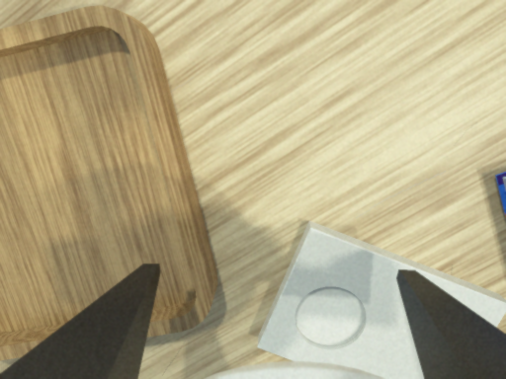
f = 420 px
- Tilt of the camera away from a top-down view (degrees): 15
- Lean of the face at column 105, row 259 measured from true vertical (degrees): 90
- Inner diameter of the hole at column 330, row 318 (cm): 3
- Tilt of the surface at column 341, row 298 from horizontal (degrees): 0
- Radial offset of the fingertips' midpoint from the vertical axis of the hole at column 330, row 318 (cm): 4
